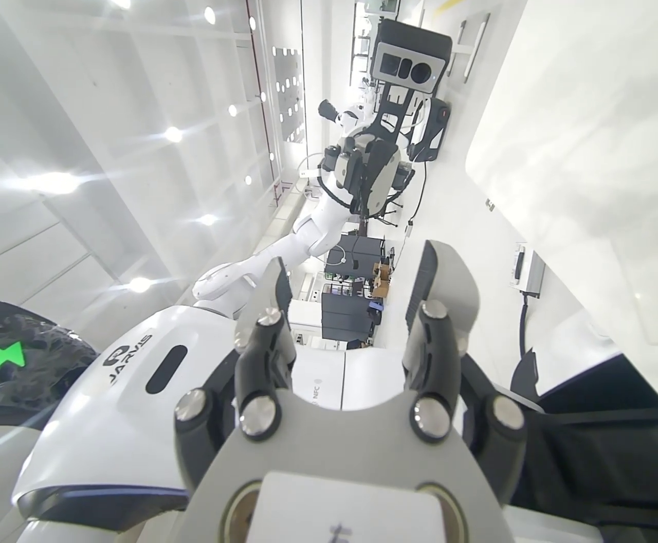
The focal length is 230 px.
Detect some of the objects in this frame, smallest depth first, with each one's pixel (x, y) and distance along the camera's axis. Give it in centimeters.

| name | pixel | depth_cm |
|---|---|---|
| cardboard box | [381, 287] | 501.4 |
| cardboard box | [379, 269] | 507.9 |

